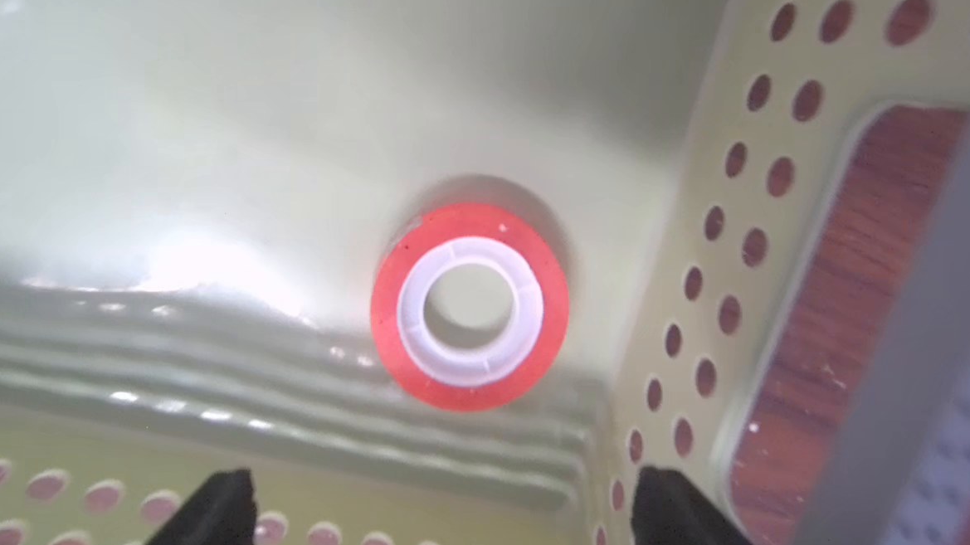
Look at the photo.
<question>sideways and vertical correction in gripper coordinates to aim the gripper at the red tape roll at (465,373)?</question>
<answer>1.3 centimetres to the right, 2.7 centimetres down</answer>
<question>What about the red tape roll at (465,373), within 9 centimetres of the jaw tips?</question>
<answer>Yes</answer>
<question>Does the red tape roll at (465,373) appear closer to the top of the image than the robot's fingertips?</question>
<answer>Yes</answer>
